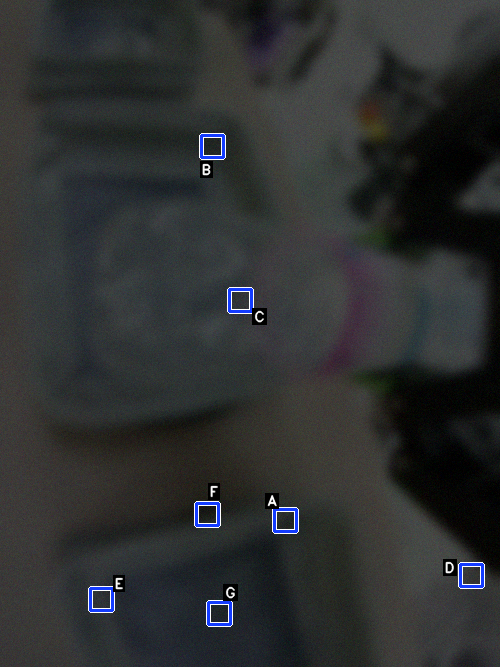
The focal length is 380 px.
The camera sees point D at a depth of 157.4 cm.
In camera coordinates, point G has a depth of 26.3 cm.
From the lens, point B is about 38.6 cm away.
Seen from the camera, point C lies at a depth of 8.9 cm.
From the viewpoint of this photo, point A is 30.8 cm away.
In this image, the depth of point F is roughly 27.2 cm.
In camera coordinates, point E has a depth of 22.1 cm.
